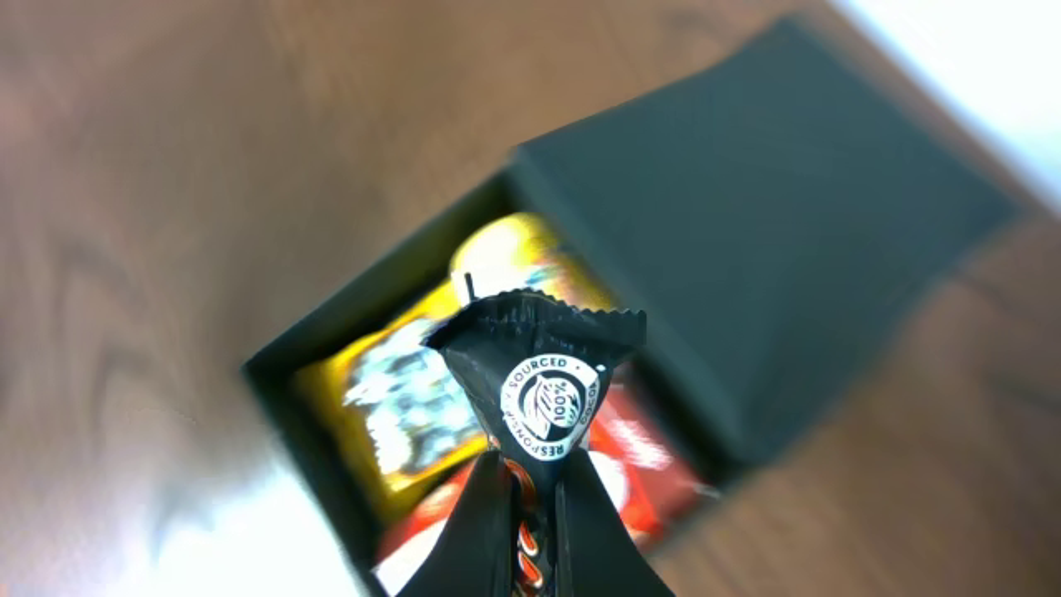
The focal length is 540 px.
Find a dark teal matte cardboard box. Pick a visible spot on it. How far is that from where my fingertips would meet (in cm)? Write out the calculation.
Where the fingertips would meet: pixel (524, 493), depth ≈ 9.5 cm
Dark teal matte cardboard box: pixel (768, 213), depth ≈ 31.8 cm
Forward = object depth - fingertip depth = 31.8 - 9.5 = 22.3 cm
Right of the fingertips ≈ 14.4 cm
Down from the fingertips ≈ -8.4 cm
Total distance = sqrt(forward^2 + right^2 + down^2) = sqrt(22.3^2 + 14.4^2 + (-8.4)^2) = 27.8 cm
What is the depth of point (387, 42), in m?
0.408
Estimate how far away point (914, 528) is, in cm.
29.7
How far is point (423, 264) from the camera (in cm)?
32.1
